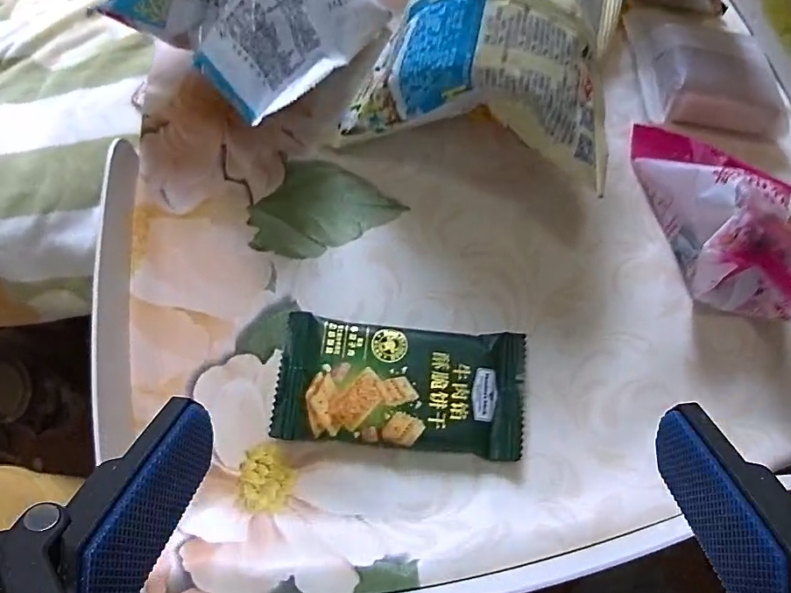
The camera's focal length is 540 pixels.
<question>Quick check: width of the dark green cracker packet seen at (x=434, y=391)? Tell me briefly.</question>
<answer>About 4.7 cm across.</answer>
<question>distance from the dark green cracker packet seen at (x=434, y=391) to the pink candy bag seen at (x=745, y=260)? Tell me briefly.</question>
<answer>Best guess: 14.7 cm.</answer>
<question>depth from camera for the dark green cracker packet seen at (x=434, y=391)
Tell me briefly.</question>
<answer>Approximately 20.3 cm.</answer>
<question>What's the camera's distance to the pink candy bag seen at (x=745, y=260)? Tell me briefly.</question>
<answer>About 21.2 cm.</answer>
